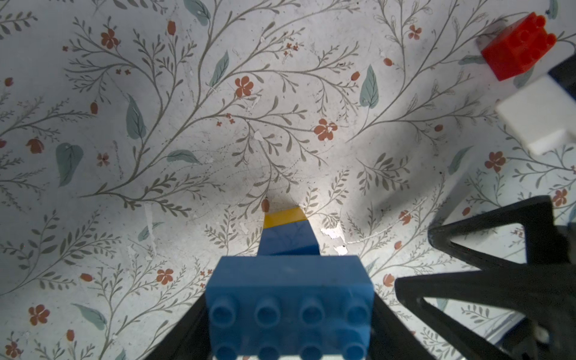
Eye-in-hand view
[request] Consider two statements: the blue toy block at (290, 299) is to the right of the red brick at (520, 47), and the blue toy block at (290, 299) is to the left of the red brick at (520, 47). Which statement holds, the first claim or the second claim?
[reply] the second claim
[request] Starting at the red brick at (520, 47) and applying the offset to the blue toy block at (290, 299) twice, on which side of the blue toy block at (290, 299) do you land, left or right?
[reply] left
